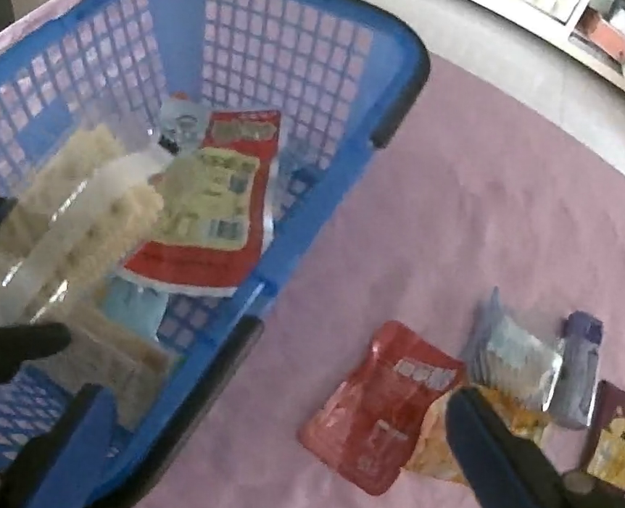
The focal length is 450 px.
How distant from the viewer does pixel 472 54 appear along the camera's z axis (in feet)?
3.78

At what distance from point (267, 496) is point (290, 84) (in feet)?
0.77

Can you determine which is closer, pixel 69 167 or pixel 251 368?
pixel 69 167

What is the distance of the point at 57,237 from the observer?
4.80 inches

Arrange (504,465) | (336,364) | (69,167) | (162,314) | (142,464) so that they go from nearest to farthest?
(504,465) → (142,464) → (69,167) → (162,314) → (336,364)

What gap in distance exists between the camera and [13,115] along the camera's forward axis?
7.13 inches

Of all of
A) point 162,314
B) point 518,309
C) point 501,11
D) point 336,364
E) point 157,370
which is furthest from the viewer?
point 501,11

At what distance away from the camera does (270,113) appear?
0.879 feet

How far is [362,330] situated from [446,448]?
0.09 meters

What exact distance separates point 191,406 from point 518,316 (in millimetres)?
239

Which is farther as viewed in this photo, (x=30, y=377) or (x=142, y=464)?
(x=30, y=377)

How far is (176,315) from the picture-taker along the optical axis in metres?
0.24

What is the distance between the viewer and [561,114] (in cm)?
110.0

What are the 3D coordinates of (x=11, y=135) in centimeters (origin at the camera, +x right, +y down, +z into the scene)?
(-15.5, -6.3, 18.6)

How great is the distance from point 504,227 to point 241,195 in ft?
0.64

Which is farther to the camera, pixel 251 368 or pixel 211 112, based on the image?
pixel 211 112

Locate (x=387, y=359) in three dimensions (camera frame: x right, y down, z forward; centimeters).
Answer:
(4.3, 6.0, 24.7)

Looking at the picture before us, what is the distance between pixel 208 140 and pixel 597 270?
1.005 feet

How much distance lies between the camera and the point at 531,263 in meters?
0.30

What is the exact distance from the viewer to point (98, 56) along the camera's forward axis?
21.4cm

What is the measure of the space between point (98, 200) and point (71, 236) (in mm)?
14

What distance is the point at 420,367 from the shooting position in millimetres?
246

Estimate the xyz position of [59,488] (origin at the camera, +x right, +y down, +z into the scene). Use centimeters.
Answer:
(-5.0, 4.6, 6.8)
